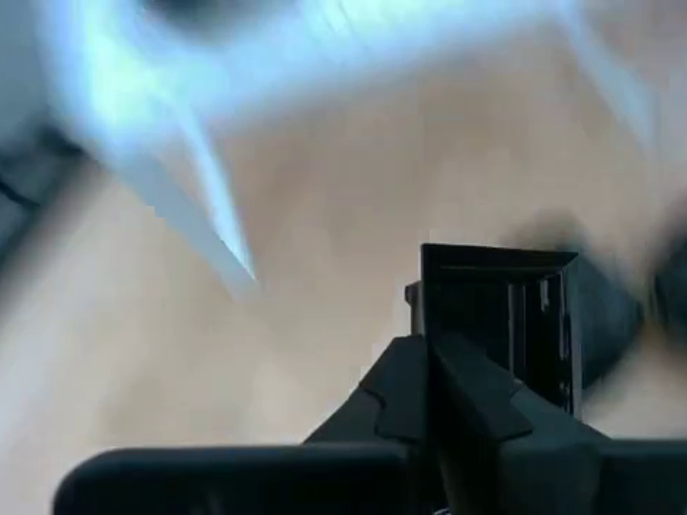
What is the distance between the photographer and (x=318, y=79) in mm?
372

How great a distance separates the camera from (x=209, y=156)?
1.153 feet

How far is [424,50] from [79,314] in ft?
1.041

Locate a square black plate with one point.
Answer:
[501, 328]

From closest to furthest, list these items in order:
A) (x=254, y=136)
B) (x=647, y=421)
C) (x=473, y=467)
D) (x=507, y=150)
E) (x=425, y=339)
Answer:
(x=473, y=467)
(x=425, y=339)
(x=647, y=421)
(x=507, y=150)
(x=254, y=136)

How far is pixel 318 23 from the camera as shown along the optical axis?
1.310 ft

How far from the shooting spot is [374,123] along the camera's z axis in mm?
346

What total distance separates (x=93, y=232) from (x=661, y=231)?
1.246ft

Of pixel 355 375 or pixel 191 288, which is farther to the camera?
pixel 191 288

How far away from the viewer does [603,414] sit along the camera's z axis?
0.240m

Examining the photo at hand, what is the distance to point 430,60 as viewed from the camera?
14.42 inches

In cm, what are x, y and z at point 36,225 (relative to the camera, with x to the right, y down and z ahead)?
(-21.0, -2.2, 33.1)

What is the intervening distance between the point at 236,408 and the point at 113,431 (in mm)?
72

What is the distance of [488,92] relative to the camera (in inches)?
13.60

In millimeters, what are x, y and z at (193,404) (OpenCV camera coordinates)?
(-86, 85, 274)

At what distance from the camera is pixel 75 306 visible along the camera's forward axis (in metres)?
0.312

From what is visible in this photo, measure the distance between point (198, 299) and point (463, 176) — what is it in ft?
0.636

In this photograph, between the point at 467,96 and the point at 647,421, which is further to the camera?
the point at 467,96
